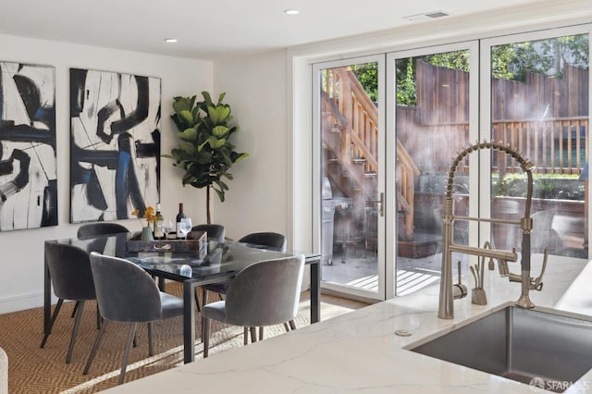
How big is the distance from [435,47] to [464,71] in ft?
1.20

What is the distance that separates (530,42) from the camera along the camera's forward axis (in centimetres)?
454

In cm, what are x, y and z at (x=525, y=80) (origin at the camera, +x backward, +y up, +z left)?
(-457, 91, -180)

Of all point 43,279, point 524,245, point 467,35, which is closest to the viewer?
point 524,245

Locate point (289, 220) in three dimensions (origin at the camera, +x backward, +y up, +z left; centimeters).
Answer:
(-607, -25, 7)

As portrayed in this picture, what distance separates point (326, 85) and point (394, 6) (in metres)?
1.79

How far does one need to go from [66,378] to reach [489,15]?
157 inches

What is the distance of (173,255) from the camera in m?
4.00

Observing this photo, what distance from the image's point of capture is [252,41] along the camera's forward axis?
561 cm

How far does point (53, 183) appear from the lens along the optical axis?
18.6ft

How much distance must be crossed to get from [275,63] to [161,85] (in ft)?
4.31

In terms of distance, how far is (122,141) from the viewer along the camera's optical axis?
6.15m

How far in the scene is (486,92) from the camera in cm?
477

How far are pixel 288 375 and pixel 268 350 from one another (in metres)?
0.18

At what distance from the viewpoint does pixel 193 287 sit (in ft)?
10.7

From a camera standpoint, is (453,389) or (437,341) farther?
(437,341)

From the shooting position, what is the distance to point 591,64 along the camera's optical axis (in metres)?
4.19

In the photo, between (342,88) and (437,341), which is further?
(342,88)

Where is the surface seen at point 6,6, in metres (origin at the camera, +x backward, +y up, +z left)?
(-4.32, 1.41, 2.14)

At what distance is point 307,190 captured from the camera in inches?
241

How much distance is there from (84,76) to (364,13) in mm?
2960

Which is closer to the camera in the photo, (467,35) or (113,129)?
(467,35)

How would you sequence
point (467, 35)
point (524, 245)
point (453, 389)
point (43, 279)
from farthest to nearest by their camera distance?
point (43, 279)
point (467, 35)
point (524, 245)
point (453, 389)
